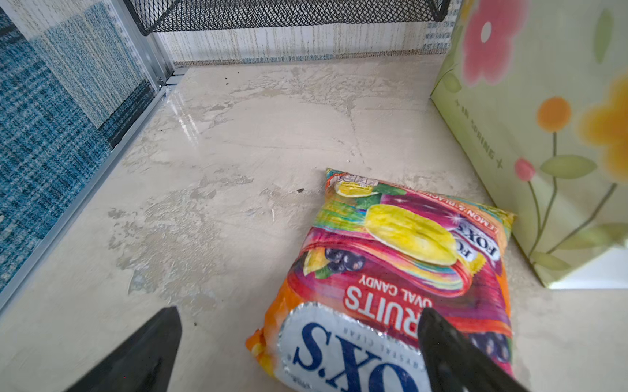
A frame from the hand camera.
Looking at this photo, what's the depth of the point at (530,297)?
0.17 meters
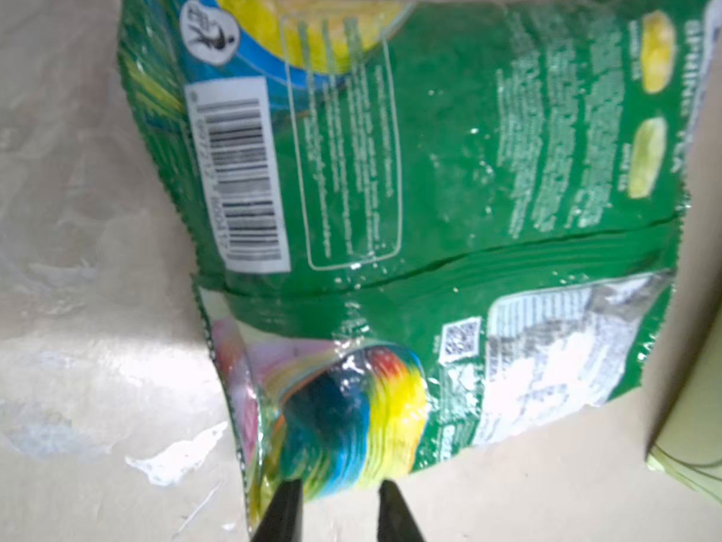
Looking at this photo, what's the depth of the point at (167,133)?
0.07 meters
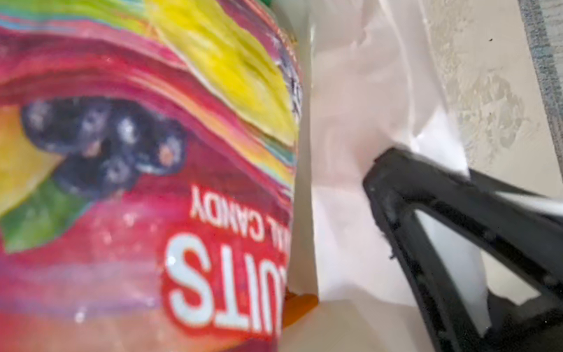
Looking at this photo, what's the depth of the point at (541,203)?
0.13 meters
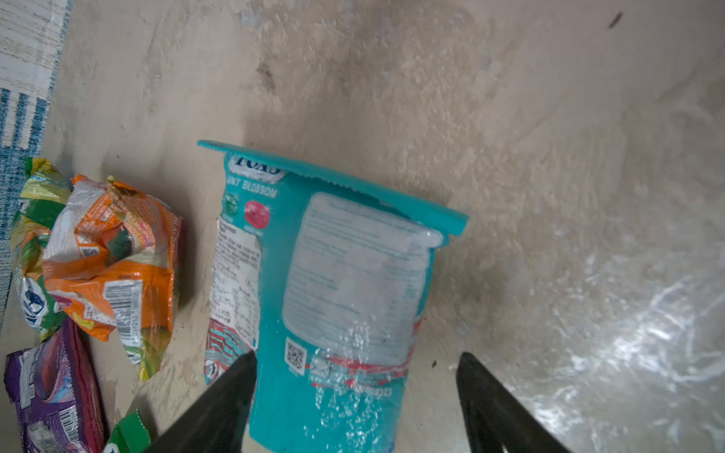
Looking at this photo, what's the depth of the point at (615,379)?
0.10 meters
